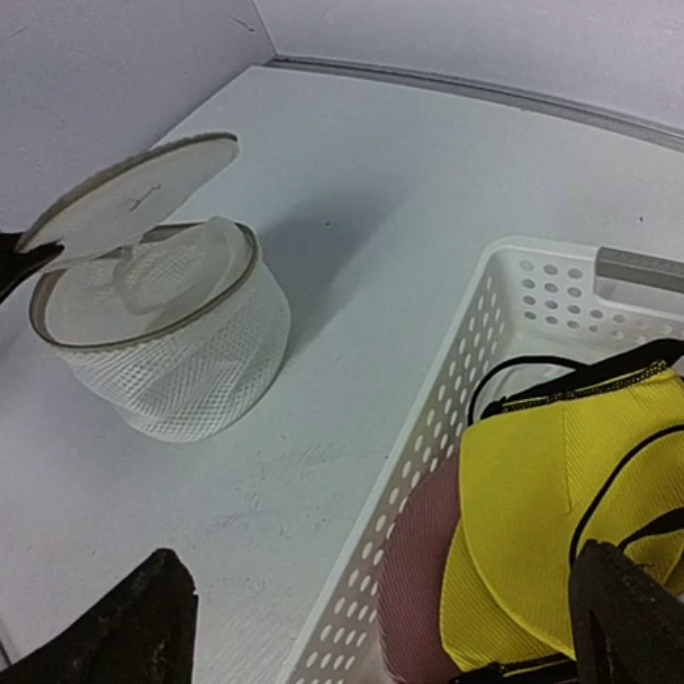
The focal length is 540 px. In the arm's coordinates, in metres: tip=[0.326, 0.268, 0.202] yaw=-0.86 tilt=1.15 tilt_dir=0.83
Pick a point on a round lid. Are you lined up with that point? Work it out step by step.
Round lid: pixel (130, 198)
Going straight down, the gripper lands at: (473, 631)
Offset right in the image ≈ -0.155 m
Offset up in the image ≈ 0.208 m
Image right, in the arm's axes = (cos(yaw), sin(yaw)) = (cos(-0.86), sin(-0.86)) = (0.652, -0.758)
Image up, in the arm's axes = (-sin(yaw), cos(yaw)) = (0.758, 0.652)
Move = offset right · image right + offset up · image up = -0.155 · (0.652, -0.758) + 0.208 · (0.758, 0.652) = (0.057, 0.253) m
Goal = tip + move = (0.326, 0.268) + (0.057, 0.253) = (0.383, 0.521) m
Length of the move = √(0.057² + 0.253²) = 0.259 m
Lined up (within 0.02 m)? 0.259 ≥ 0.02, so no
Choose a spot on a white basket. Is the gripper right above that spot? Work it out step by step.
White basket: pixel (529, 301)
Going straight down, the gripper lands at: (473, 631)
Offset right in the image ≈ 0.052 m
Offset up in the image ≈ 0.192 m
Image right, in the arm's axes = (cos(yaw), sin(yaw)) = (cos(-0.86), sin(-0.86)) = (0.652, -0.758)
Image up, in the arm's axes = (-sin(yaw), cos(yaw)) = (0.758, 0.652)
Move = offset right · image right + offset up · image up = 0.052 · (0.652, -0.758) + 0.192 · (0.758, 0.652) = (0.179, 0.086) m
Goal = tip + move = (0.326, 0.268) + (0.179, 0.086) = (0.505, 0.354) m
Length of the move = √(0.179² + 0.086²) = 0.199 m
Lined up (within 0.02 m)? 0.199 ≥ 0.02, so no
